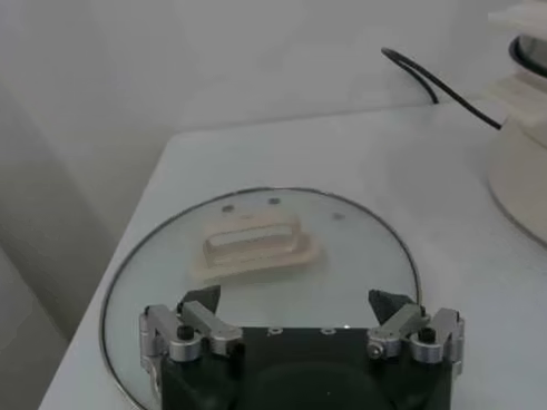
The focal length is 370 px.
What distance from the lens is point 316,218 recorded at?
396mm

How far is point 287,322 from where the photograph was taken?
296mm

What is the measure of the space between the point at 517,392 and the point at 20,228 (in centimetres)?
85.8

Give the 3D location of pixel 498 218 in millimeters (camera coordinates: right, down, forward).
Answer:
(230, 14, 370)

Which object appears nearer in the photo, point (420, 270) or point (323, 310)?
point (323, 310)

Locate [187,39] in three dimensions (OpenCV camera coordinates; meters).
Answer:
(-0.129, -0.248, 0.551)

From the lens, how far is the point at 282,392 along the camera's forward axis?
0.122m

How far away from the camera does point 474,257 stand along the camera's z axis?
33.3 centimetres

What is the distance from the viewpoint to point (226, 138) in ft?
1.935

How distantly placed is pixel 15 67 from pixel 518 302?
0.720 m

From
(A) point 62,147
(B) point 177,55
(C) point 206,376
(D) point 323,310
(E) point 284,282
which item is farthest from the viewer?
(A) point 62,147

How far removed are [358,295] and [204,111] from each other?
1.410 feet

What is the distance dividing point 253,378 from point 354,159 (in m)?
0.403

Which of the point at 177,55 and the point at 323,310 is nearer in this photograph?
the point at 323,310

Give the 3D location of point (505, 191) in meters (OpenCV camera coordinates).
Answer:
(0.234, -0.014, 0.366)

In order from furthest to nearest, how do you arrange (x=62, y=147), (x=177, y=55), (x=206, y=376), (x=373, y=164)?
1. (x=62, y=147)
2. (x=177, y=55)
3. (x=373, y=164)
4. (x=206, y=376)

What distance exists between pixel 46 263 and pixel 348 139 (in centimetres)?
70.7

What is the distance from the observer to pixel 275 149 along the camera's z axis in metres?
0.540

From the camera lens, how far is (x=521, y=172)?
1.107 feet

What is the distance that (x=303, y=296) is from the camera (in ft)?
1.031

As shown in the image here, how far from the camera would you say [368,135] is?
0.550 meters

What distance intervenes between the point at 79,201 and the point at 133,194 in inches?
4.25

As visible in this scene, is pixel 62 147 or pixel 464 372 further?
pixel 62 147
